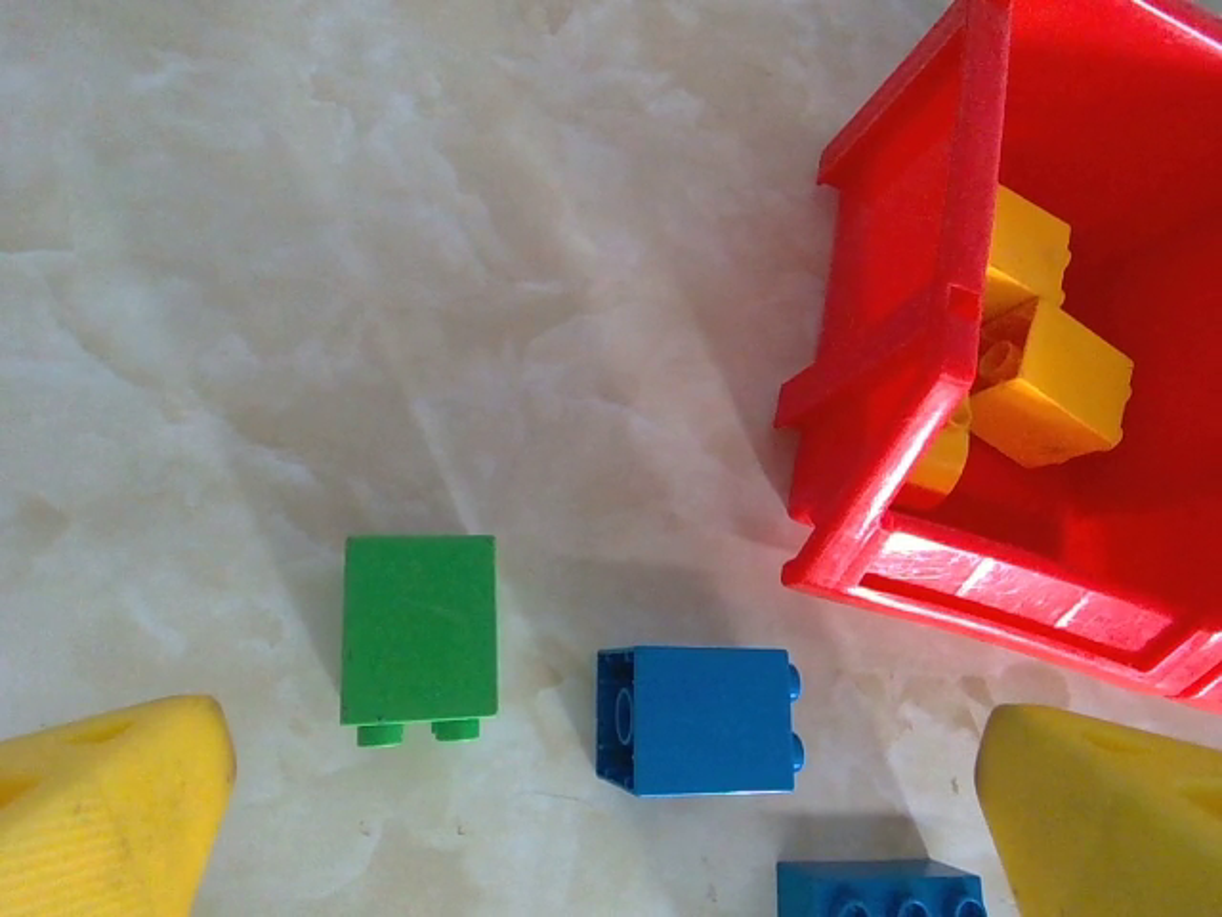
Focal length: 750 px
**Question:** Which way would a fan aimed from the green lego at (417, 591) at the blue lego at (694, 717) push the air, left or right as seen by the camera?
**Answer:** right

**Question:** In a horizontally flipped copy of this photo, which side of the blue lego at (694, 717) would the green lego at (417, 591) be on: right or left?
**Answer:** right

